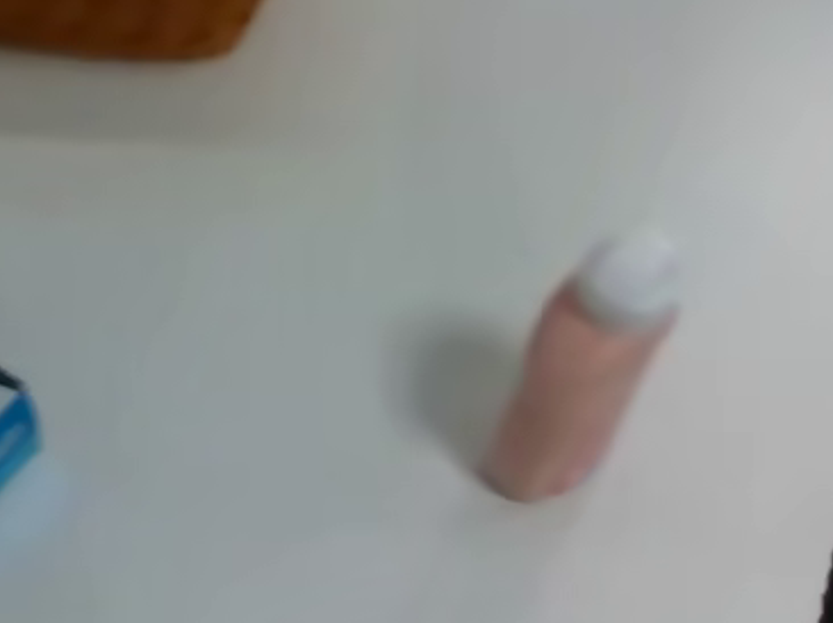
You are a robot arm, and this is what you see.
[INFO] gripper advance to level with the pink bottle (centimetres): 24.9
